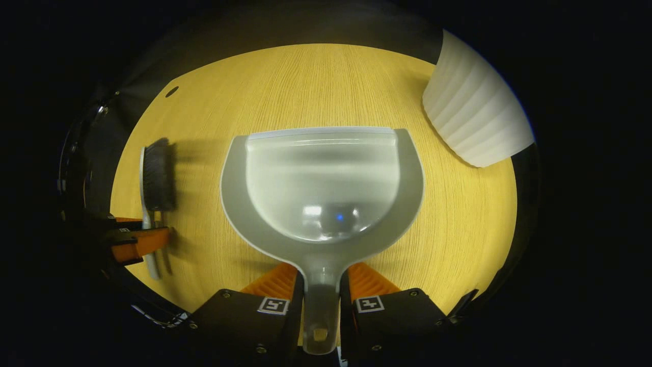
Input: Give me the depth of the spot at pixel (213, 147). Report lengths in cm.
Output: 18.4 cm.
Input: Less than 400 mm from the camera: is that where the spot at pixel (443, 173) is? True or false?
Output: True.
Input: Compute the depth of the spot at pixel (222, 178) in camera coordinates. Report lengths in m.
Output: 0.129 m.
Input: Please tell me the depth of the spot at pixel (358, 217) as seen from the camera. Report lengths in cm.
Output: 15.0 cm.
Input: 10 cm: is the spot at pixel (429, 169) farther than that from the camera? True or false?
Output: True.
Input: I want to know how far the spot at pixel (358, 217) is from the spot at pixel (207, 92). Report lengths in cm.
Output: 38.3 cm.
